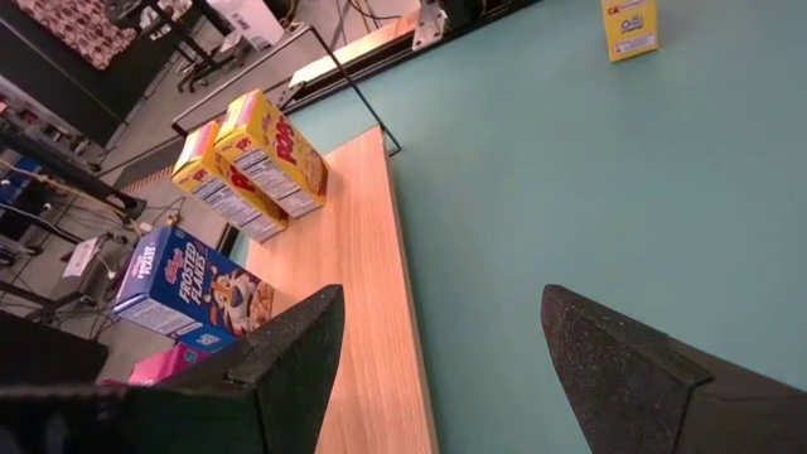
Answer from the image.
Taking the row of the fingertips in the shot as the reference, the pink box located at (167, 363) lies below it.
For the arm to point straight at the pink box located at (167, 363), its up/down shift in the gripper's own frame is 9.4cm down.
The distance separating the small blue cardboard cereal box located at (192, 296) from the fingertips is 28.2cm.
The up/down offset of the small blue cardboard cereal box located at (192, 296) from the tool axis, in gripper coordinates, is 10.4cm down.
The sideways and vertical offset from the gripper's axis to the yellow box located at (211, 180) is 20.5cm to the left and 3.5cm down.
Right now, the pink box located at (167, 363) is 19.7cm from the gripper tips.
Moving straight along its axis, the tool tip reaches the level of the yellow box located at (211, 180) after 29.8cm.
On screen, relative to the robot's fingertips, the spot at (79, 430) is lower.
